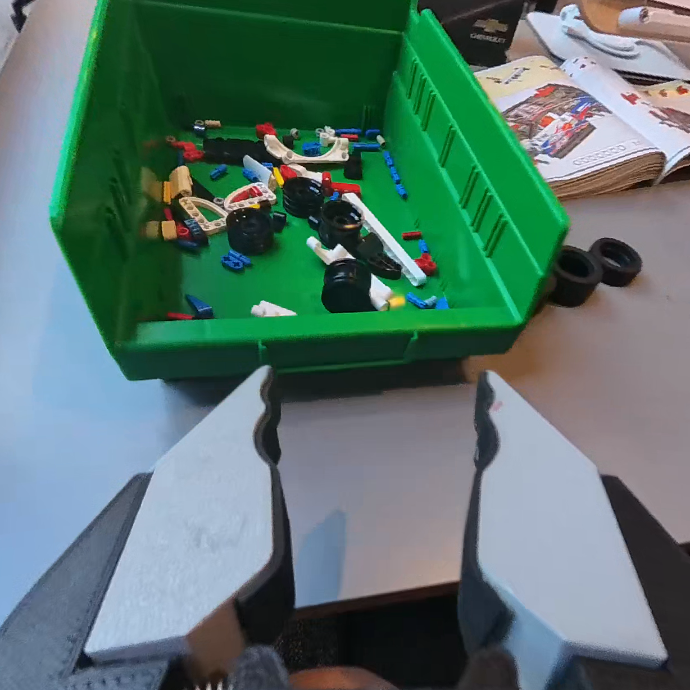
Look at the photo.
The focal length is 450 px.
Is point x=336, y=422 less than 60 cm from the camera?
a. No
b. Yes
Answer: b
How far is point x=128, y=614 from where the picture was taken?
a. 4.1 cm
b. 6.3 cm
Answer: b
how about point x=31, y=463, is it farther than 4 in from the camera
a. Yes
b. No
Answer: a
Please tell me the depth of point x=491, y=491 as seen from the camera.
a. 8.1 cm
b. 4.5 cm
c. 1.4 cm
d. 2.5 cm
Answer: a
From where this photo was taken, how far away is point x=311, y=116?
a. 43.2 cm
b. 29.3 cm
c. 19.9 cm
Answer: a
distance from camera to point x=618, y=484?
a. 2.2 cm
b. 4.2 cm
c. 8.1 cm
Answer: c
